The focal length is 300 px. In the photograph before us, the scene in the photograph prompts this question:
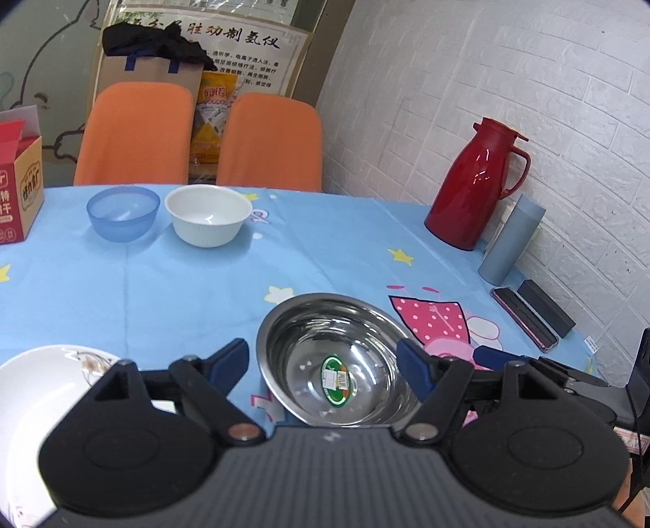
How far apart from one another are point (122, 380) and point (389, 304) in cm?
32.9

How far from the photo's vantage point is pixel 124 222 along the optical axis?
10.59 inches

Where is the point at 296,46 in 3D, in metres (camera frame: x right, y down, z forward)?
(-0.179, -1.008, 1.085)

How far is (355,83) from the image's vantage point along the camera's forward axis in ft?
3.474

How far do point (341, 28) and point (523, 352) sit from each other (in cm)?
147.1

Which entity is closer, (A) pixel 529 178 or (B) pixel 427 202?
(A) pixel 529 178

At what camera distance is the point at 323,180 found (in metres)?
1.273

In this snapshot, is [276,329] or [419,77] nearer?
[276,329]

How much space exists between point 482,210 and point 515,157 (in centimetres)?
15.8

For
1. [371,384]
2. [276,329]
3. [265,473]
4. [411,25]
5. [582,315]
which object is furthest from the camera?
[411,25]

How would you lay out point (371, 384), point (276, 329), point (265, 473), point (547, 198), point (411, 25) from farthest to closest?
1. point (411, 25)
2. point (547, 198)
3. point (371, 384)
4. point (276, 329)
5. point (265, 473)

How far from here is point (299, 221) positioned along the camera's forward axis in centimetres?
47.9

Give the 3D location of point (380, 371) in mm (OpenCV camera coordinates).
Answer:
(40, 93, 266)

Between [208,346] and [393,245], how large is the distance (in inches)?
14.36

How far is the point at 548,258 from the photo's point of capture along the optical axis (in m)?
0.534

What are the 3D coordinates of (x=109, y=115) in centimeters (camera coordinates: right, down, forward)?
(-64.4, -44.0, 59.1)

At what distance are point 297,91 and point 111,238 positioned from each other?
1.267m

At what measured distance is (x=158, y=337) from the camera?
22.5 cm

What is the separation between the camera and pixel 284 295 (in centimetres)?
32.8

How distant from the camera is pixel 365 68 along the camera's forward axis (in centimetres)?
99.8

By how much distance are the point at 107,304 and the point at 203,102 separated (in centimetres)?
109.6

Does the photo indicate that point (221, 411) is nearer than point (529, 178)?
Yes

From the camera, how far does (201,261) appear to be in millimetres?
325
